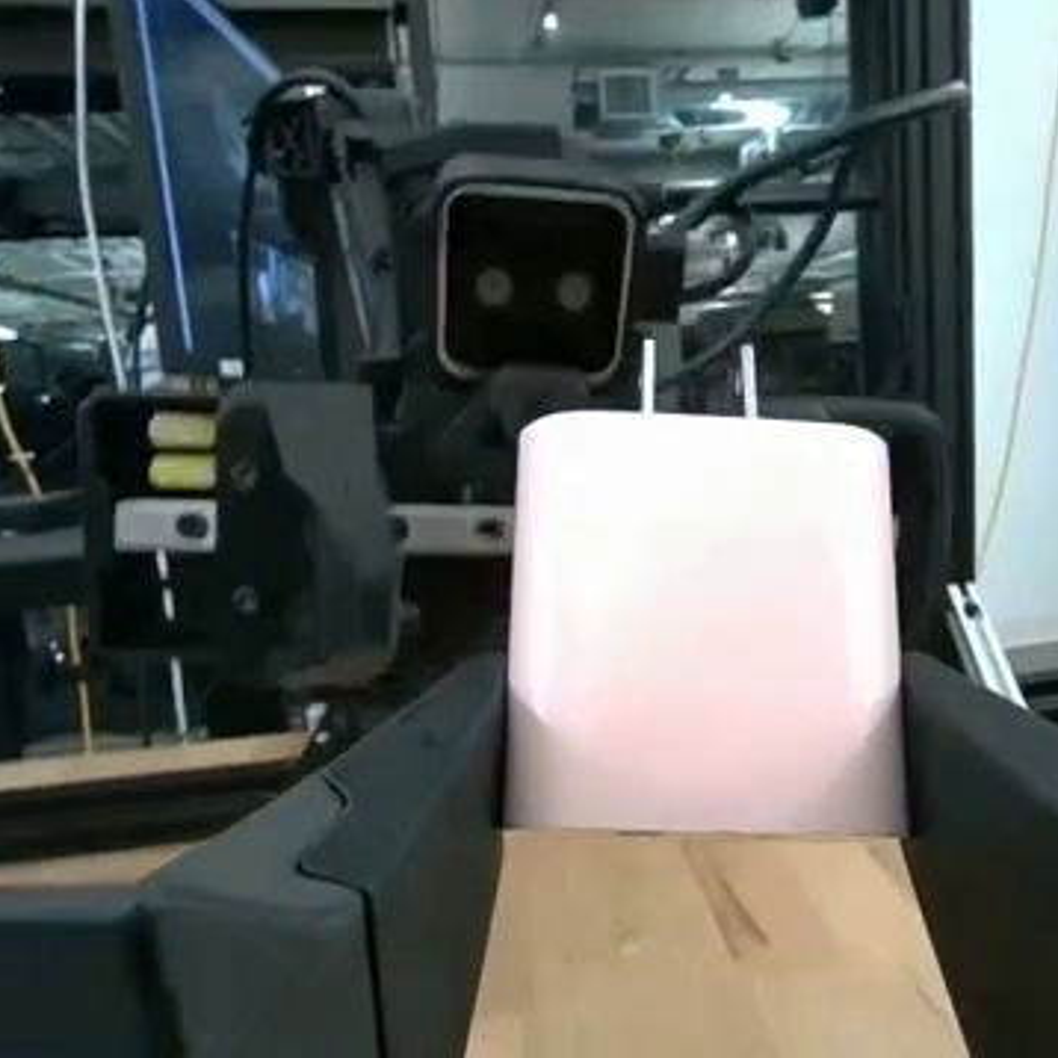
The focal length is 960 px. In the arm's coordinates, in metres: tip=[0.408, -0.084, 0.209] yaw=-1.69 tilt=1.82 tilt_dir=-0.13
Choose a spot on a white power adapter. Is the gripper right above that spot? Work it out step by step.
White power adapter: at (704, 619)
Going straight down, the gripper lands: below the image
Gap right in the image ≈ 0.000 m
Gap up in the image ≈ -0.015 m, after correcting for the viewing angle (in raw pixels, the point is above the landing spot)
Image right, in the arm's axes = (cos(yaw), sin(yaw)) = (cos(-1.69), sin(-1.69)) = (-0.119, -0.993)
Image up, in the arm's axes = (-sin(yaw), cos(yaw)) = (0.993, -0.119)
Move = gap right × image right + gap up × image up = 0.000 × (-0.119, -0.993) + (-0.015) × (0.993, -0.119) = (-0.015, 0.002) m
New position = tip + move = (0.408, -0.084) + (-0.015, 0.002) = (0.393, -0.082) m
Length of the move = √((-0.015)² + 0.002²) = 0.015 m
Lined up (within 0.02 m)? 0.015 < 0.02, so yes
